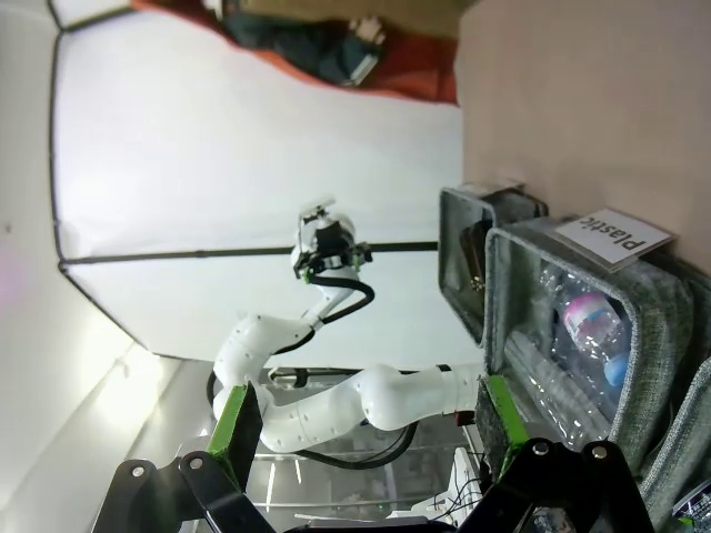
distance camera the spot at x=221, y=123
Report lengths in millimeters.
1204 millimeters

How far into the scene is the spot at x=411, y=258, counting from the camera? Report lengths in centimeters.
145.6 centimeters

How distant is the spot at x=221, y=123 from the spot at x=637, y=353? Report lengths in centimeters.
128.3 centimeters

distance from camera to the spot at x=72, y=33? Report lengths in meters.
1.062 meters

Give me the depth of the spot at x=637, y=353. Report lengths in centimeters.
22.0 centimeters

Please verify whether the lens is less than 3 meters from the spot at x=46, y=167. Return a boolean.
true

